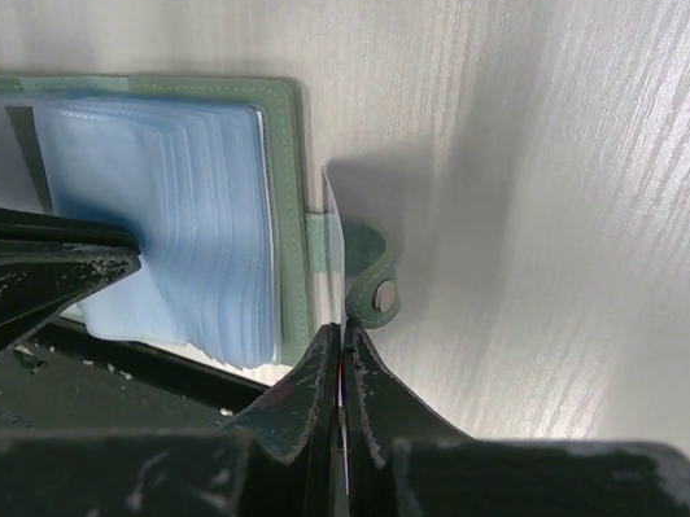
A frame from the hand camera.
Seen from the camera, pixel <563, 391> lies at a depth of 16.2cm.
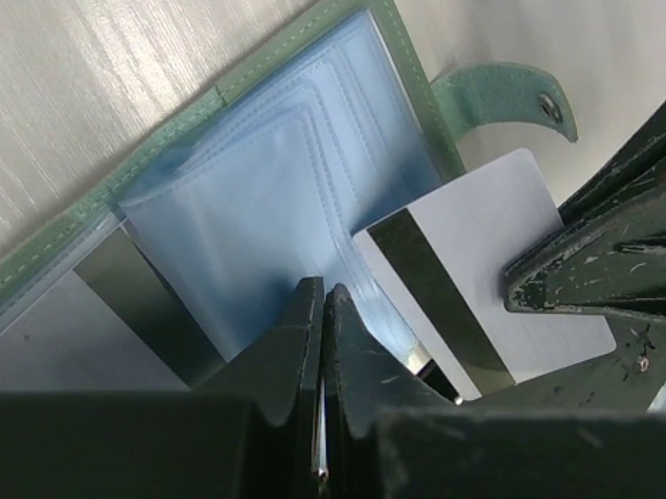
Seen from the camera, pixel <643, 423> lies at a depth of 3.4cm.
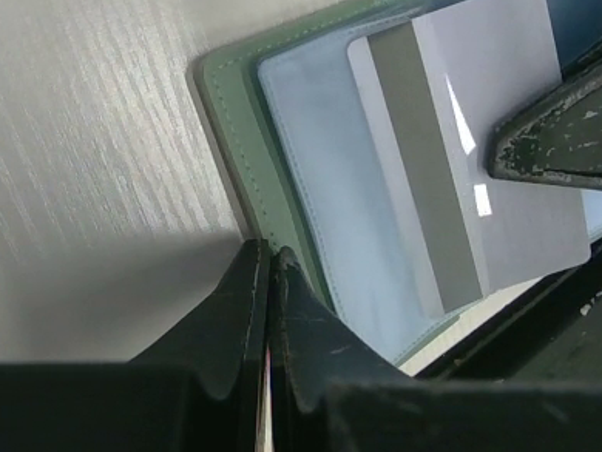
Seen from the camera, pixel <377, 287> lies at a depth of 17.2cm.
